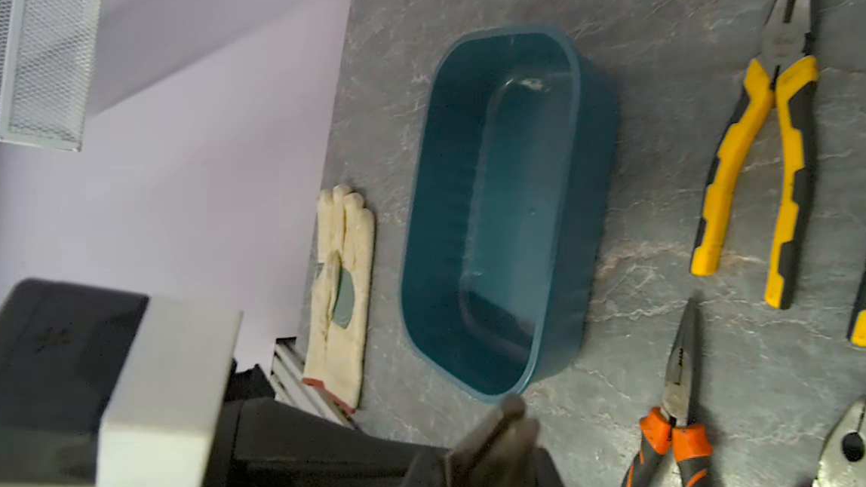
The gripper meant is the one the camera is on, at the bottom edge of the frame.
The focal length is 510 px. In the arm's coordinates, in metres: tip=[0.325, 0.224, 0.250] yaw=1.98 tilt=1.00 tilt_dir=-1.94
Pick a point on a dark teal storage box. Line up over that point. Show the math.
Dark teal storage box: at (520, 136)
Where the gripper would land: (479, 483)
Offset right in the image ≈ -0.208 m, ignoring height (the point only appears right of the landing spot because of the viewpoint)
Offset up in the image ≈ 0.150 m
Image right, in the arm's axes = (cos(yaw), sin(yaw)) = (cos(1.98), sin(1.98)) = (-0.398, 0.917)
Image up, in the arm's axes = (-sin(yaw), cos(yaw)) = (-0.917, -0.398)
Move = offset right × image right + offset up × image up = -0.208 × (-0.398, 0.917) + 0.150 × (-0.917, -0.398) = (-0.055, -0.250) m
New position = tip + move = (0.325, 0.224) + (-0.055, -0.250) = (0.270, -0.026) m
Length of the move = √((-0.055)² + (-0.250)²) = 0.256 m
Lined up before moving (within 0.02 m)? 0.256 ≥ 0.02, so no
